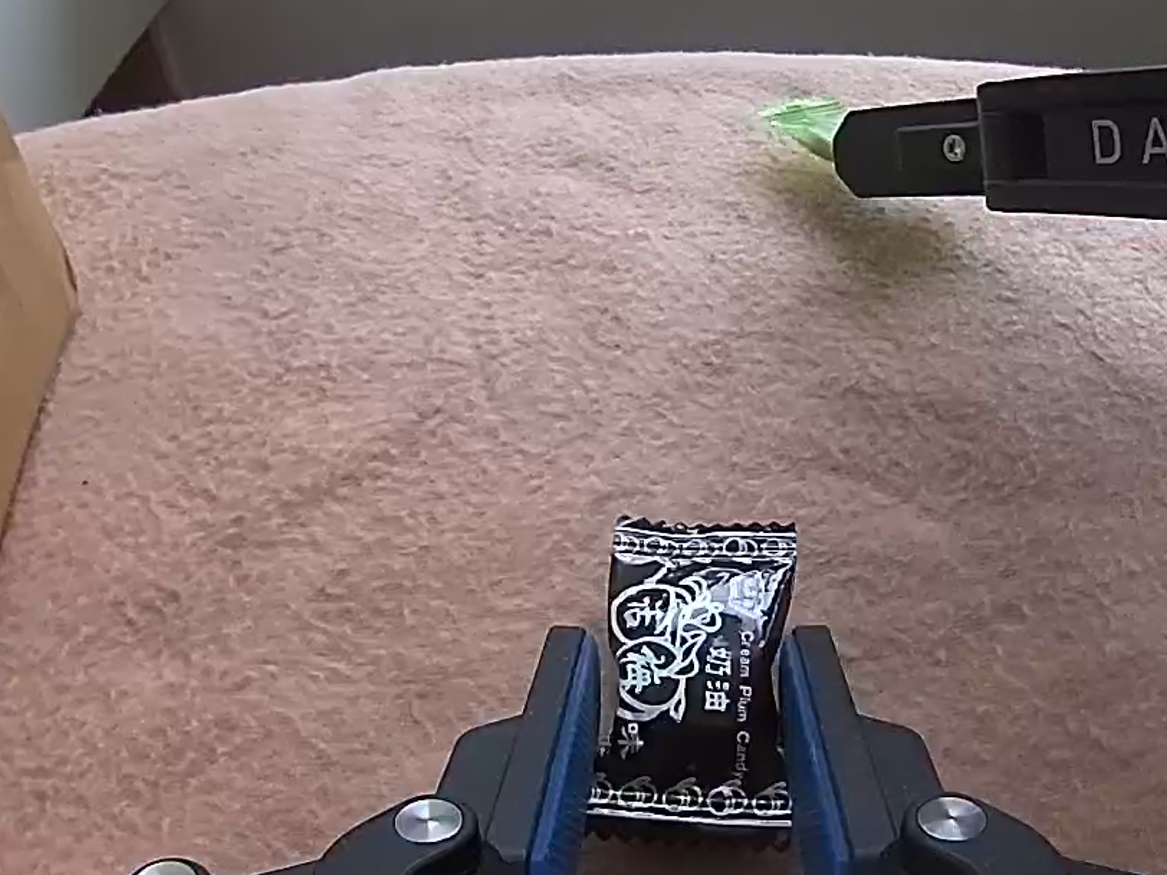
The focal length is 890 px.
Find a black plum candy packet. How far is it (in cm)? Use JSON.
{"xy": [693, 737], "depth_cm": 10.9}
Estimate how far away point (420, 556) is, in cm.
14.5
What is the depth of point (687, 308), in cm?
18.3
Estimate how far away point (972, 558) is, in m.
0.150
